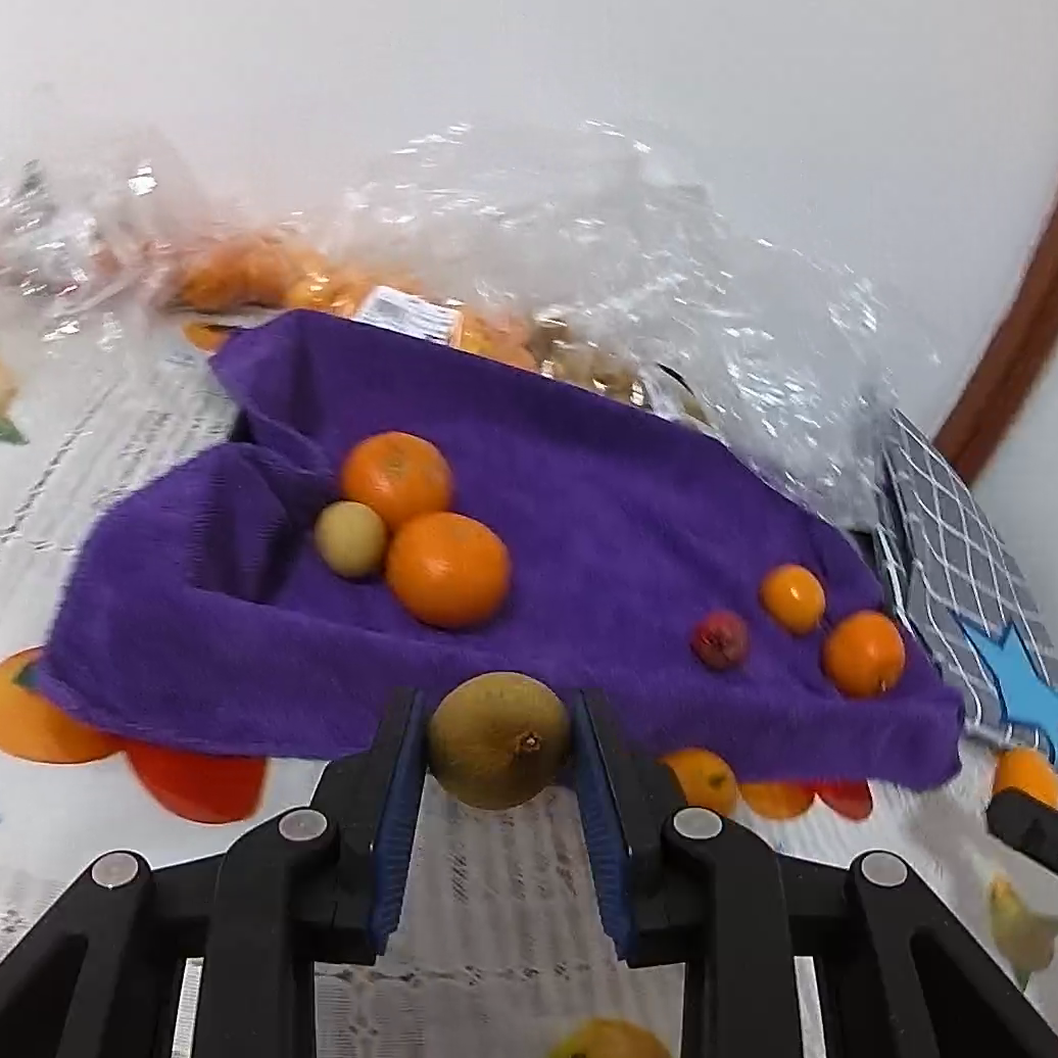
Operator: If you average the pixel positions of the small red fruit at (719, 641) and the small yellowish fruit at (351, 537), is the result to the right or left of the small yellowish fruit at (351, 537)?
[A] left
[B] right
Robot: B
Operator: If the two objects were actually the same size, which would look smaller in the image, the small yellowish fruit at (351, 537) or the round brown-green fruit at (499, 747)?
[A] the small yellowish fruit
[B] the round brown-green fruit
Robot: A
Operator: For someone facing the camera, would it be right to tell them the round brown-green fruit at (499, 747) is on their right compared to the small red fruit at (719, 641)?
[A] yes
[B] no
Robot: A
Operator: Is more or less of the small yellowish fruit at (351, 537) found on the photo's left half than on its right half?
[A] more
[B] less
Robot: A
